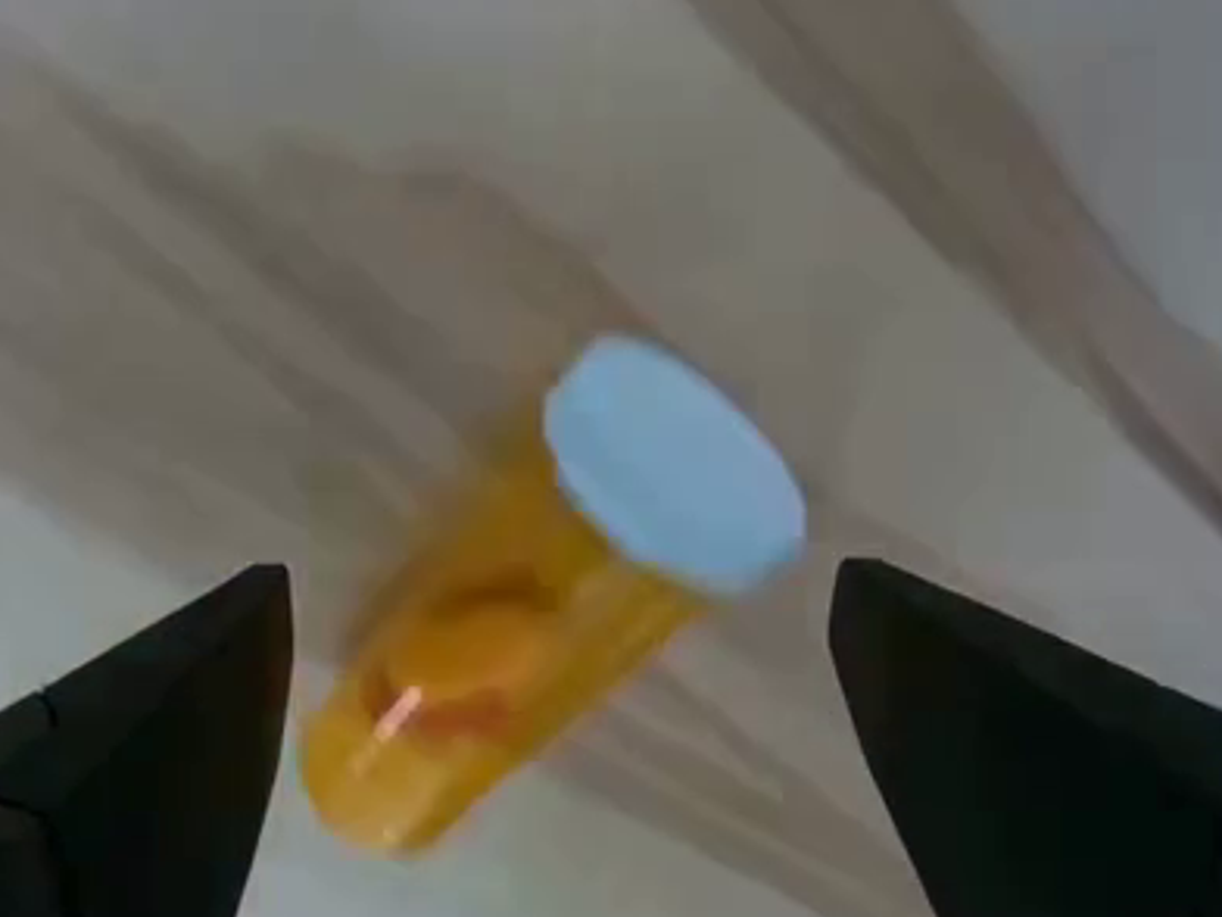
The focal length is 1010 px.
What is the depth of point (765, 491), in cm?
10.9
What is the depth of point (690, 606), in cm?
11.4
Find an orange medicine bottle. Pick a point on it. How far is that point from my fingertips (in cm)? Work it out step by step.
Where the fingertips would meet: pixel (562, 610), depth ≈ 11.0 cm
Orange medicine bottle: pixel (628, 519), depth ≈ 10.7 cm
Forward = object depth - fingertip depth = 10.7 - 11.0 = -0.3 cm
Right of the fingertips ≈ 0.7 cm
Down from the fingertips ≈ -1.0 cm
Distance = √(forward² + right² + down²) = √((-0.3)² + 0.7² + (-1.0)²) = 1.3 cm
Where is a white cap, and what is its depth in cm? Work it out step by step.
Position in the image: (678, 481)
Opposite edges: (568, 369), (769, 570)
Size in pixels = √((769 - 568)² + (570 - 369)²) = 284 px
Physical size ≈ 3.2 cm
Distance from the camera = focal length · physical size / size in pixels = 1010 · 3.2 / 284 = 11.4 cm
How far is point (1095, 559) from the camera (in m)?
0.114
